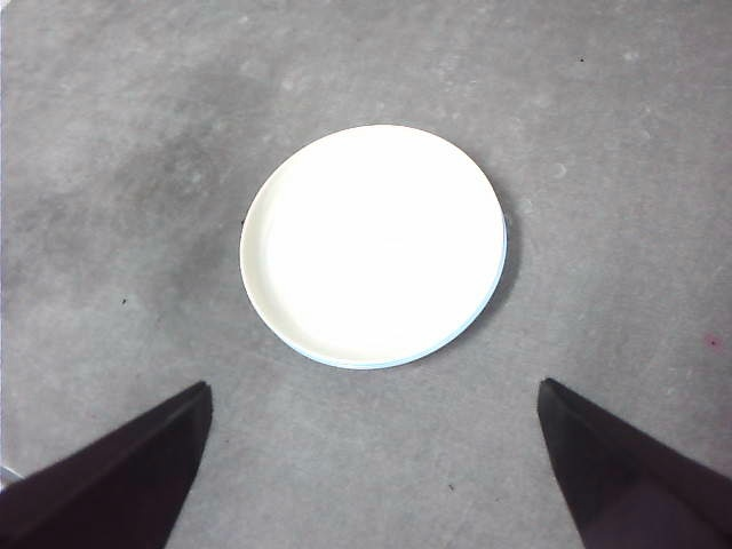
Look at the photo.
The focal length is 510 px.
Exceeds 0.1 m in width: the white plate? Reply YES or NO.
YES

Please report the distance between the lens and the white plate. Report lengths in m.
around 0.417 m

